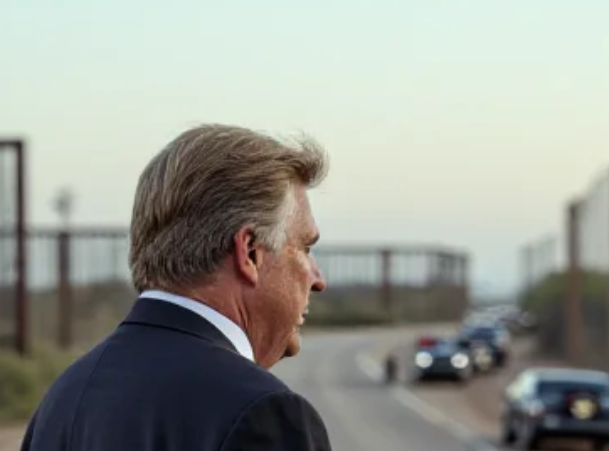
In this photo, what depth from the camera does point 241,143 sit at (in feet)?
11.8

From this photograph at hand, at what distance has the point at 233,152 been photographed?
3595 millimetres

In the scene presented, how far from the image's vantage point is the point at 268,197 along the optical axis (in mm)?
3624

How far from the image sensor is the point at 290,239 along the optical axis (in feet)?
12.2

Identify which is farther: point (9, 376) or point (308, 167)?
point (9, 376)

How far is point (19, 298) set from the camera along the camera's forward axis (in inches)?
1982

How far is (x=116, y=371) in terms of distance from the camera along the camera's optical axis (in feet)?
11.6

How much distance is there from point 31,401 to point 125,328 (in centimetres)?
4589

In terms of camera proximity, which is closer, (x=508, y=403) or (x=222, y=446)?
(x=222, y=446)

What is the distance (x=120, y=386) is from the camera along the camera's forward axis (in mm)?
3495

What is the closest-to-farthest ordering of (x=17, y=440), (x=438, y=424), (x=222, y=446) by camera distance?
(x=222, y=446), (x=17, y=440), (x=438, y=424)

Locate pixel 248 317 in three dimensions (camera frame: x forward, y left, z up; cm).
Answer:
(370, 9, -15)

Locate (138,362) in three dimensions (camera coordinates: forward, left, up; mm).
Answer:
(3518, 254, -210)

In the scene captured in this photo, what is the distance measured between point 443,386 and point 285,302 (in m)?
69.0

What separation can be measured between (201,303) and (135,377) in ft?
0.66

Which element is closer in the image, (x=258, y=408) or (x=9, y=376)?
(x=258, y=408)

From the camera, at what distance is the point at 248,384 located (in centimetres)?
336

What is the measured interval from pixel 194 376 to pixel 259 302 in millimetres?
319

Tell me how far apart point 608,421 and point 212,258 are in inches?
1445

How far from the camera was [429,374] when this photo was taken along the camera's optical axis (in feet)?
236

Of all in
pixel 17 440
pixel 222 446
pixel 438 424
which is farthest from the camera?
pixel 438 424

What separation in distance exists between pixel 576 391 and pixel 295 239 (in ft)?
120

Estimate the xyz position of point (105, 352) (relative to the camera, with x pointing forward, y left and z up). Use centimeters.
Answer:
(359, 31, -20)
